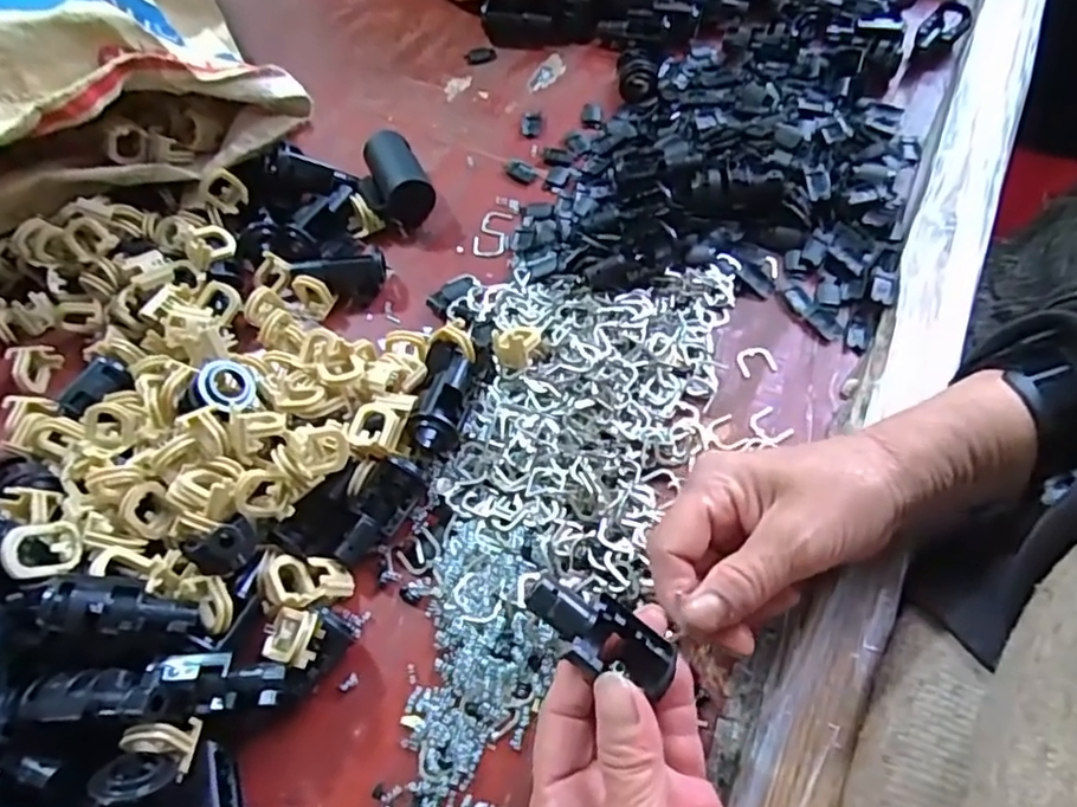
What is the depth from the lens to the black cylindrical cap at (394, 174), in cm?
44.9
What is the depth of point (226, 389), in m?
0.339
